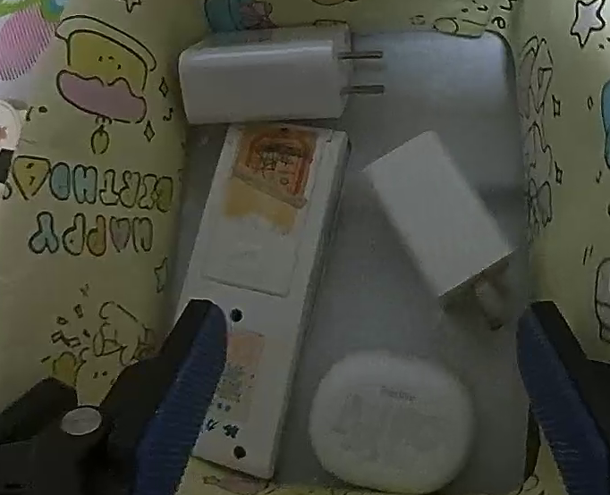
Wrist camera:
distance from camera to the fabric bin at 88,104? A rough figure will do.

155mm

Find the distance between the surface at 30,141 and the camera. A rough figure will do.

138mm

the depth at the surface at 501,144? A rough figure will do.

196mm

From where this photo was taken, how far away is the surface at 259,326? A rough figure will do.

180mm

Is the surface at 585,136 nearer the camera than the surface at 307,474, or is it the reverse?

the surface at 585,136

